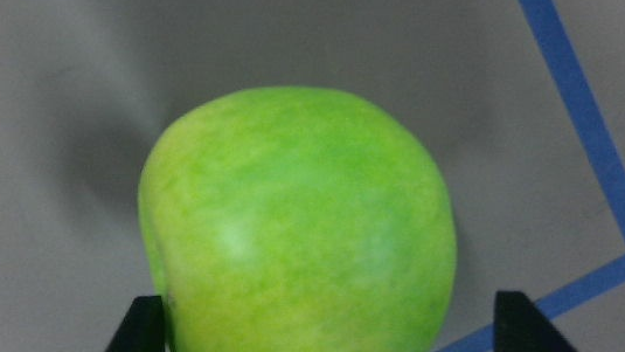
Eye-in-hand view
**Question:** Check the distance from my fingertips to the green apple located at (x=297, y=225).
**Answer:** 62 mm

